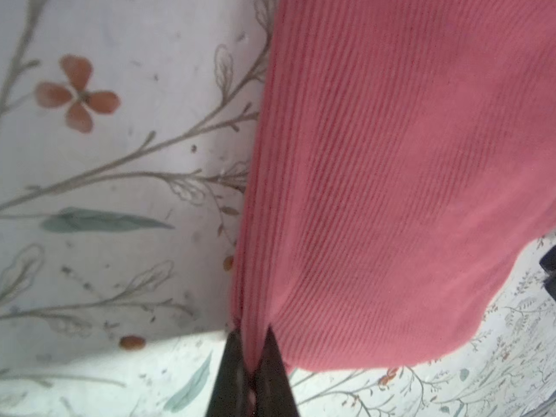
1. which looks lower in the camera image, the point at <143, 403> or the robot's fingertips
the point at <143, 403>
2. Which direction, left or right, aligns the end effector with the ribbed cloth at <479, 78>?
right
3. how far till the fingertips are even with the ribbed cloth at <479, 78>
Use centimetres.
2.7 cm
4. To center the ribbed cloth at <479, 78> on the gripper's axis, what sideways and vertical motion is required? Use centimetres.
right 6.7 cm, up 7.5 cm
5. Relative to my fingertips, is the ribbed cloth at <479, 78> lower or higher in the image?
higher
